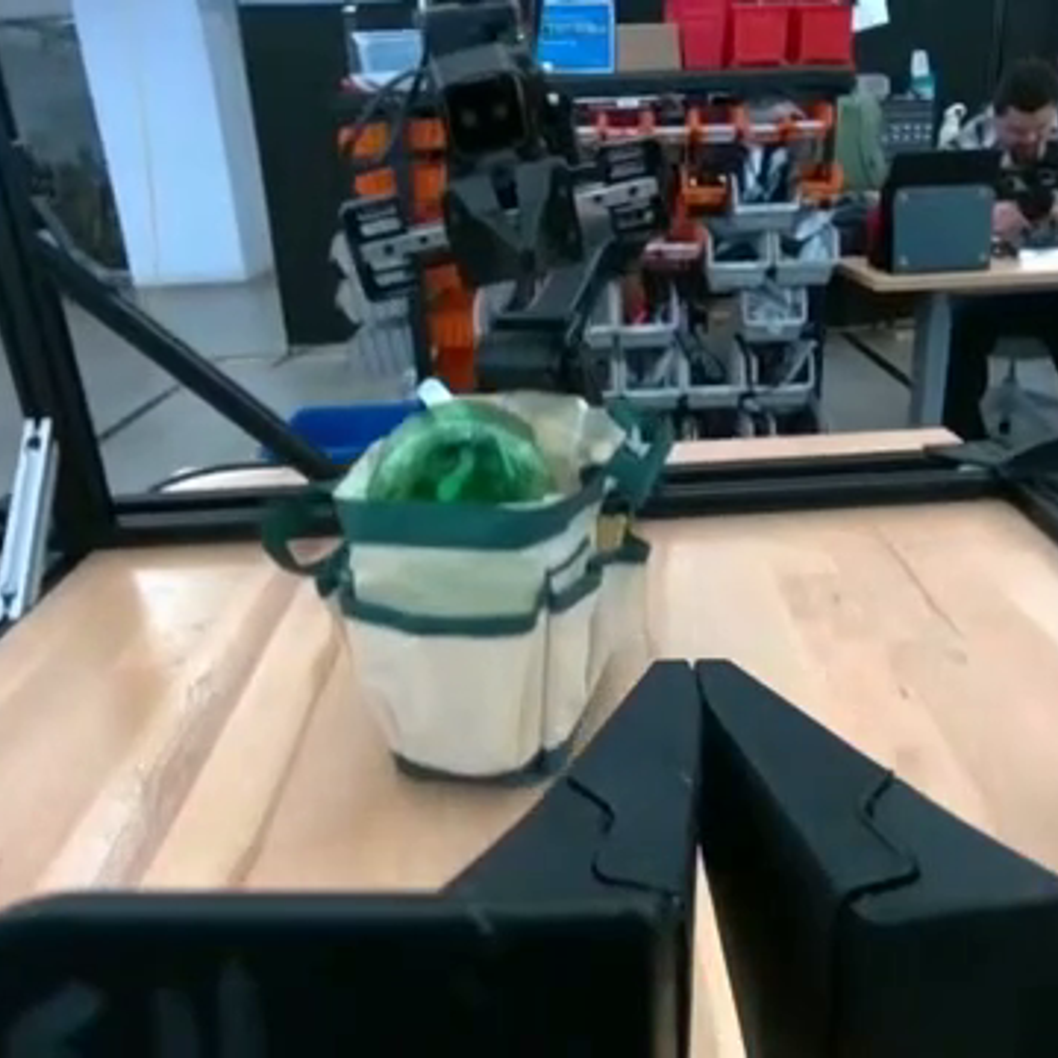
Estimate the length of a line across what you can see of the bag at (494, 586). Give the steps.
Physical span ≈ 16.8 cm
Opposite edges: (356, 672), (651, 490)
Span in the image = sqrt((651 - 356)^2 + (672 - 490)^2) = 347 px
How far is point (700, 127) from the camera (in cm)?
213.1
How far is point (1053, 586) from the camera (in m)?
0.618
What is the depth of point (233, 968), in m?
0.035
